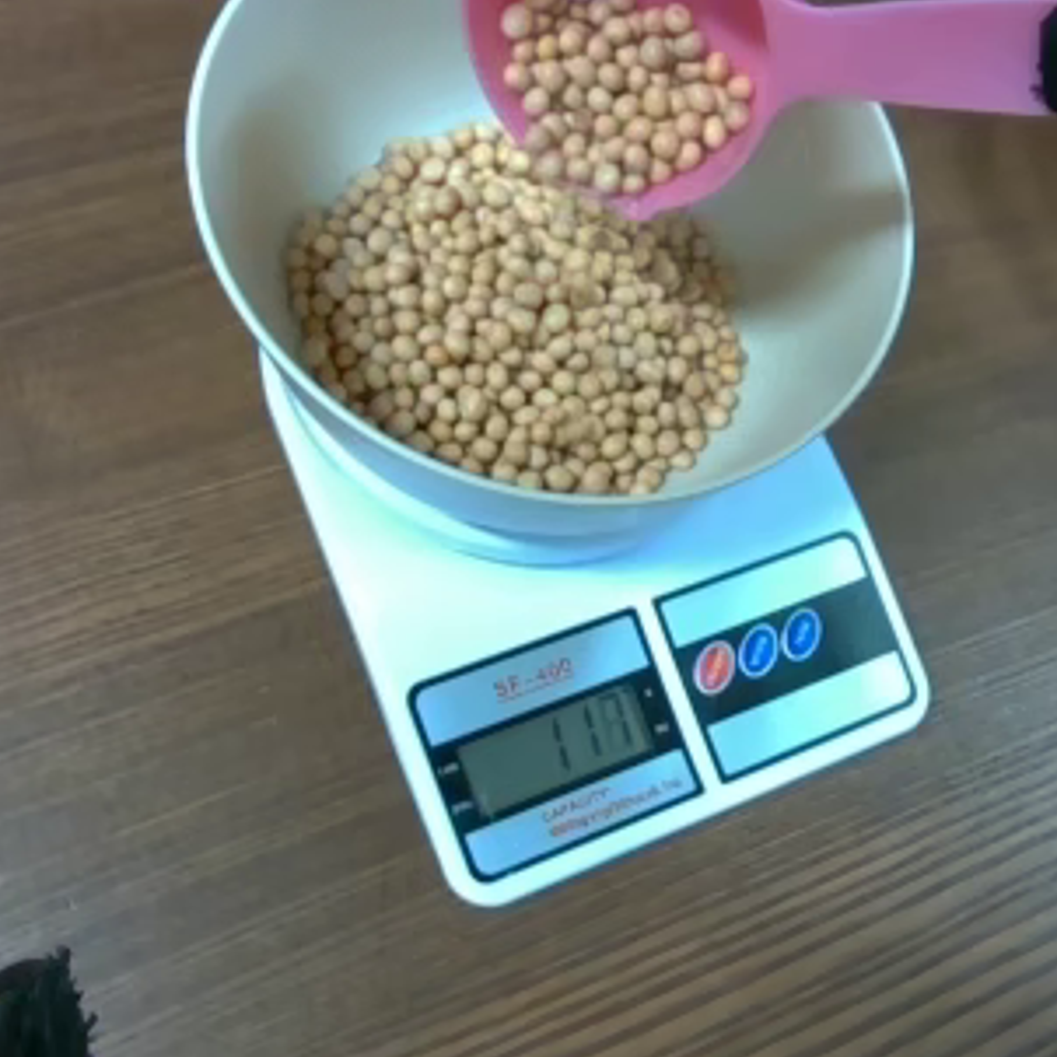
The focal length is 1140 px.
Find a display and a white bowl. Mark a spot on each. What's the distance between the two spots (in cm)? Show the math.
Display: at (586, 733), depth: about 31.3 cm
White bowl: at (337, 71), depth: about 28.7 cm
Gap across the image: about 18.1 cm
Depth gap = 31.3 - 28.7 = 2.6 cm
Straight-line distance = sqrt(gap across the image^2 + depth gap^2) = sqrt(18.1^2 + 2.6^2) = 18.3 cm
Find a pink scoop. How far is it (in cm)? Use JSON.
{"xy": [873, 61], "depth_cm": 21.4}
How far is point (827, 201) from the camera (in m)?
0.30
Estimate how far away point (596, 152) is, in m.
0.25
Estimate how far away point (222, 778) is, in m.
0.30
